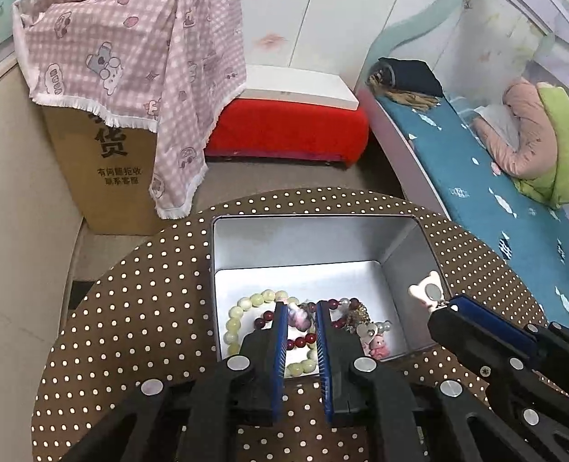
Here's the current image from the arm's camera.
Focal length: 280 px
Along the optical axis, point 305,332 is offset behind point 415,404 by 0.132 meters.
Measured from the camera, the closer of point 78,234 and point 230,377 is point 230,377.
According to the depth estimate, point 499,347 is 0.083 meters from the camera.
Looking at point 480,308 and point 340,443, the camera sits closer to point 480,308.
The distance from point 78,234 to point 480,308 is 1.183 meters.
